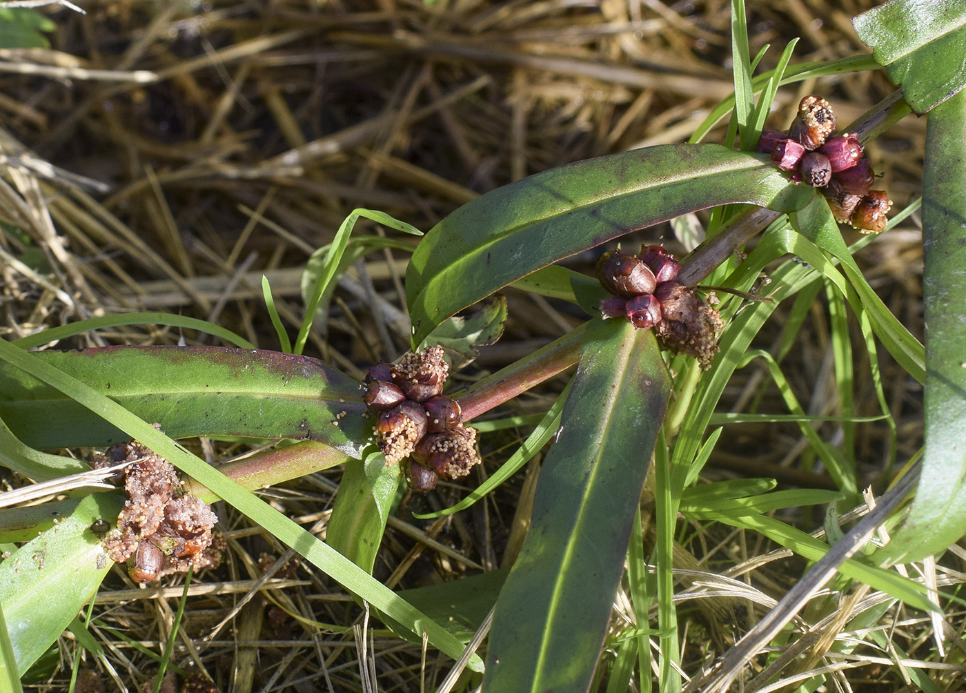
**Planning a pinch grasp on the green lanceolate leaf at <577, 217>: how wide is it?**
0.008 m

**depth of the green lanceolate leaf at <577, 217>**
0.090 m

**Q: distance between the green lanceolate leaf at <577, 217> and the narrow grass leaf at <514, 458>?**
0.023 m

